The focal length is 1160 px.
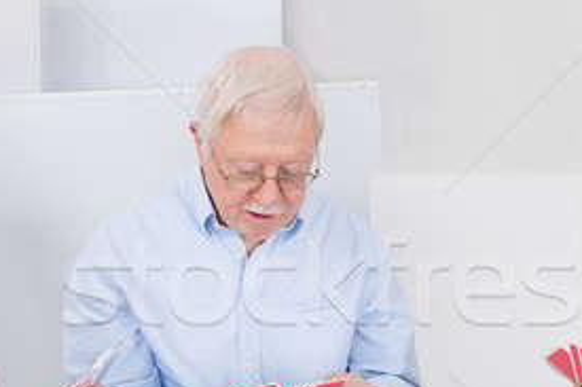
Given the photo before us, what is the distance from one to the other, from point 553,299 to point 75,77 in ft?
5.91

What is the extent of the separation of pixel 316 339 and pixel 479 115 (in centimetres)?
176

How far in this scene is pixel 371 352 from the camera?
7.78 feet

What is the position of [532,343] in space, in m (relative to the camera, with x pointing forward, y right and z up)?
(3.86, 0.82, -0.51)

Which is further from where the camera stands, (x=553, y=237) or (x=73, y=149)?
(x=553, y=237)

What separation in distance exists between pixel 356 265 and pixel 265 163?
0.34 m

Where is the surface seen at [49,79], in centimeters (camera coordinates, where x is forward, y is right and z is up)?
(408, -83, 39)

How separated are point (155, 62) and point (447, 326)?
54.8 inches

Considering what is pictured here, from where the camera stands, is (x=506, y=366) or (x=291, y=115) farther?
(x=506, y=366)

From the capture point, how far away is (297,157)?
2174 mm

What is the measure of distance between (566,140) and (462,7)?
0.61m

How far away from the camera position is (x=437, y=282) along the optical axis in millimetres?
4106

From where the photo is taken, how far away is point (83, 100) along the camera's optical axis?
3.02 m

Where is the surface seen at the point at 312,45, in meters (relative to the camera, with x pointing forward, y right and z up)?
(4.44, 0.08, 0.56)

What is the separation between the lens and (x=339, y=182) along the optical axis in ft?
10.2

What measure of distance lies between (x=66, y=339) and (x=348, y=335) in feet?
1.87

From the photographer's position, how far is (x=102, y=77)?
13.3 ft

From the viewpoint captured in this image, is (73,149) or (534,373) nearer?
(73,149)

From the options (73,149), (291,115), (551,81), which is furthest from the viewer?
(551,81)

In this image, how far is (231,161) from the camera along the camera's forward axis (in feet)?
7.11

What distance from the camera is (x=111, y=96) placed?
3043 millimetres

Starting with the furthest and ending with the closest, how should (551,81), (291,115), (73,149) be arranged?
(551,81) > (73,149) > (291,115)

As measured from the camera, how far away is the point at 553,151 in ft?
12.0
